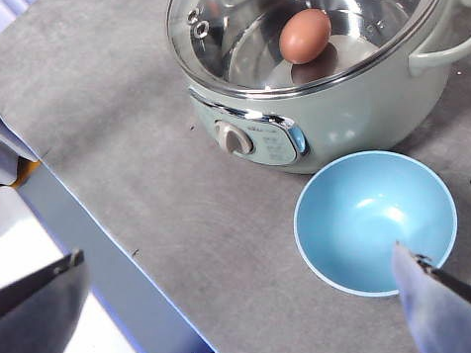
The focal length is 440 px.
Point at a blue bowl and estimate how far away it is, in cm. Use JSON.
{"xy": [372, 200], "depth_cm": 39.4}
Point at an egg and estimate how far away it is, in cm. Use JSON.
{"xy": [304, 37], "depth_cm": 41.3}
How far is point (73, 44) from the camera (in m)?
0.689
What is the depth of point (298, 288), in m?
0.393
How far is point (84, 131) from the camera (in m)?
0.585
